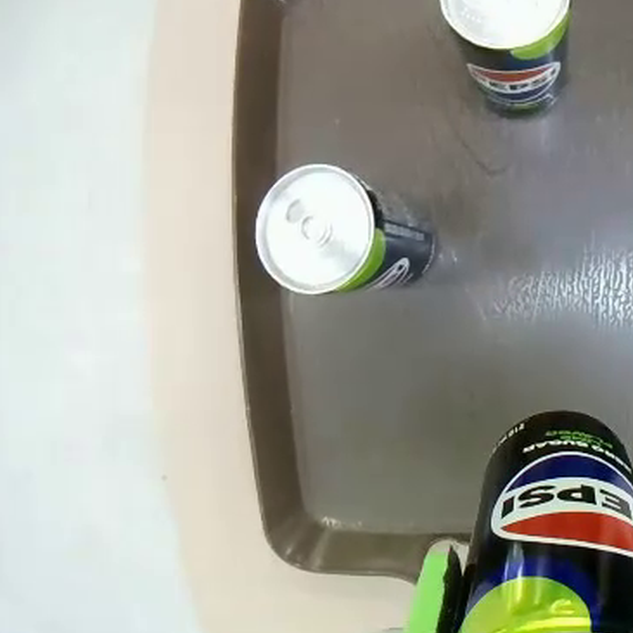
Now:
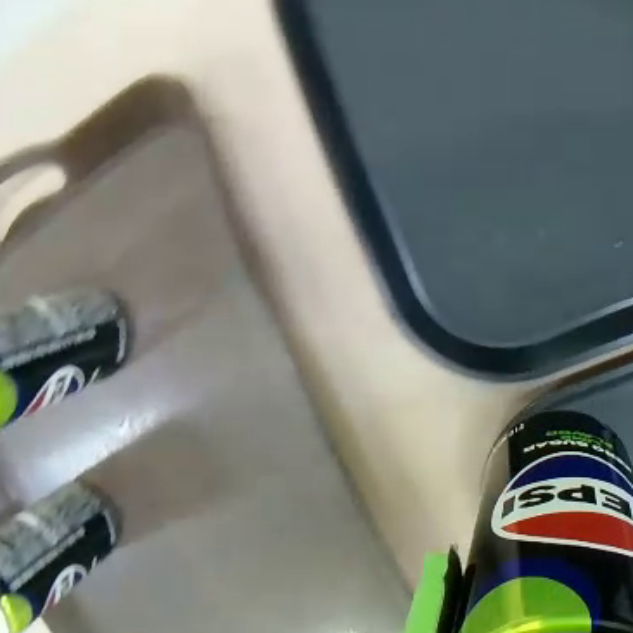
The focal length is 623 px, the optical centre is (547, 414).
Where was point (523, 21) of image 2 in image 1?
out of view
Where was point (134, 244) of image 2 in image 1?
[589, 24]
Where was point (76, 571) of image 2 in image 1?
[393, 267]
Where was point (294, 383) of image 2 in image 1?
out of view
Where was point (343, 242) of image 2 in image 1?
out of view
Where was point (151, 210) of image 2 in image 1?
[619, 8]
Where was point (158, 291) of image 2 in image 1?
[598, 69]
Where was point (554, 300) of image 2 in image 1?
out of view
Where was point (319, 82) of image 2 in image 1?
out of view
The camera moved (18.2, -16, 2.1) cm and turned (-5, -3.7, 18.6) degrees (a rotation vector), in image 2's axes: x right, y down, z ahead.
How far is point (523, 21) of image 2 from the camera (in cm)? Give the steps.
In image 1: out of view, so can't triangulate
Depth by eye ≈ 24.5 cm
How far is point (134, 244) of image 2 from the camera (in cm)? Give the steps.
In image 1: (589, 24)
Lens distortion: too large to triangulate
Depth by eye ≈ 26.8 cm
